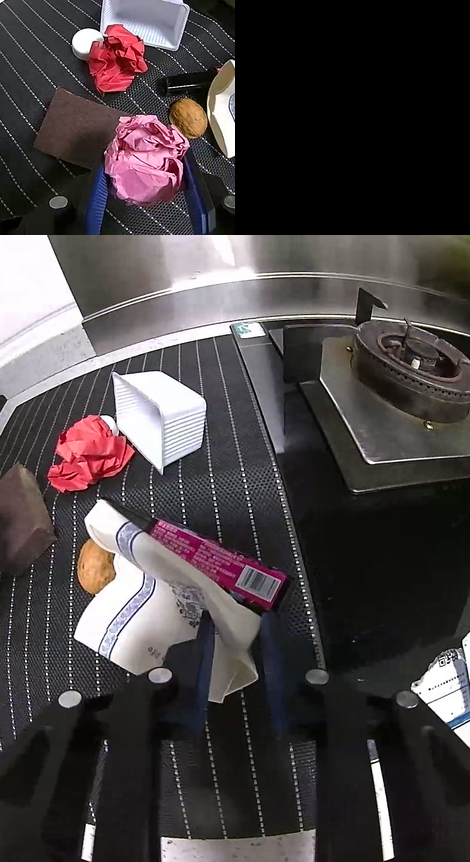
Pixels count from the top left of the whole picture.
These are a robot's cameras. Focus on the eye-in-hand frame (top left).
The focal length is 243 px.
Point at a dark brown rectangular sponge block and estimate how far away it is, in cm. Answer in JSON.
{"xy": [76, 124], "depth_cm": 17.0}
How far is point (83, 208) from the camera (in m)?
0.075
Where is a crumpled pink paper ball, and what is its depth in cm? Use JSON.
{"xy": [146, 164], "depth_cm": 10.4}
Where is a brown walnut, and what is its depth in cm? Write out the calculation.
Location: (188, 118)
Opposite edges: (173, 102), (204, 132)
Span in pixels = √((204 − 173)² + (132 − 102)²) = 43 px
Physical span ≈ 3.8 cm
Depth = focal length × physical span / span in pixels = 243 × 3.8 / 43 = 21.5 cm
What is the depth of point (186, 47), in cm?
25.1
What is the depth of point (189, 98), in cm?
22.4
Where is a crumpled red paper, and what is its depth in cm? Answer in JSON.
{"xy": [117, 63], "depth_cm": 20.3}
